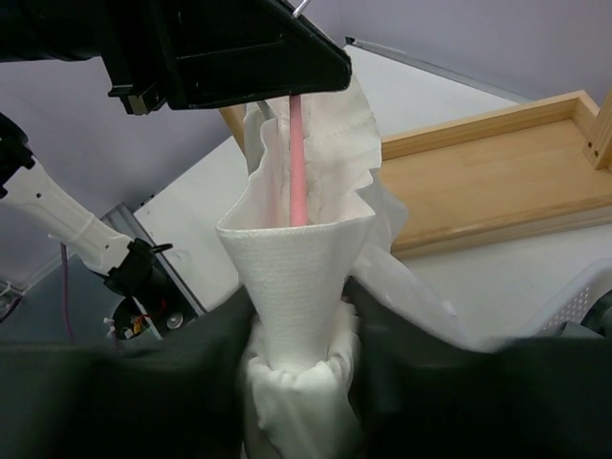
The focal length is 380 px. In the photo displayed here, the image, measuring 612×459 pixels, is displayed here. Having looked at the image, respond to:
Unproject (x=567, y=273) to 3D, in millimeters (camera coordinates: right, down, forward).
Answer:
(375, 64, 529)

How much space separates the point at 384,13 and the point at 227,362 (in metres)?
1.000

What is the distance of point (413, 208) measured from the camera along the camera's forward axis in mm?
653

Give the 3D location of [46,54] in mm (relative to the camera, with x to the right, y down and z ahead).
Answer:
(-121, -82, 175)

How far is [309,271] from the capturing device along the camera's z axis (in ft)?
0.304

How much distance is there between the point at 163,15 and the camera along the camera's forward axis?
0.153 meters

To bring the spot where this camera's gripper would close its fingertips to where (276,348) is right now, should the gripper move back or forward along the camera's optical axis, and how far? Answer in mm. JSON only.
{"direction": "back", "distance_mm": 52}

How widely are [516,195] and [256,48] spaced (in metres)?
0.578

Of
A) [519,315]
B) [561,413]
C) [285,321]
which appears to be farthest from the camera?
[519,315]

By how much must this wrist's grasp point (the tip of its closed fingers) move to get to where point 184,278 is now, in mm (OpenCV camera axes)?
(-225, 77, 566)

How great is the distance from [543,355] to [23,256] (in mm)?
987

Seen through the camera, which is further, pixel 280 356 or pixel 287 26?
pixel 287 26

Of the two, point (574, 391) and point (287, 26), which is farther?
point (287, 26)

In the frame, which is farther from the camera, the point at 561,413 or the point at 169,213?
the point at 169,213

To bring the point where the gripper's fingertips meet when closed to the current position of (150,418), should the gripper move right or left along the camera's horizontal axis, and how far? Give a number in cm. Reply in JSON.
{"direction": "left", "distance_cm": 1.9}

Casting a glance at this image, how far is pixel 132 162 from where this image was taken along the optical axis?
84.7 centimetres

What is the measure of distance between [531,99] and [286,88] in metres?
0.754

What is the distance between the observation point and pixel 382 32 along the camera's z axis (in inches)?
37.15

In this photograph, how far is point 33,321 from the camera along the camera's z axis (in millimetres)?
753

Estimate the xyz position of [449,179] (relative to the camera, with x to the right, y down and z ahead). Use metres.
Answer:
(0.259, -0.087, 0.667)

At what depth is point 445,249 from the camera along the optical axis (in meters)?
0.587

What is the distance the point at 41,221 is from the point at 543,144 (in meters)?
0.788

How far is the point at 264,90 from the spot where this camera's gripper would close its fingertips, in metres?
0.092

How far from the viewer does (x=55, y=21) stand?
0.158 metres

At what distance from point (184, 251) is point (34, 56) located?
598 mm

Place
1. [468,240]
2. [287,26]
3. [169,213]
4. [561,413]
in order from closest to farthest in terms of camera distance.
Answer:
[561,413] → [287,26] → [468,240] → [169,213]

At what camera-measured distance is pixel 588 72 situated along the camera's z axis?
64.3 centimetres
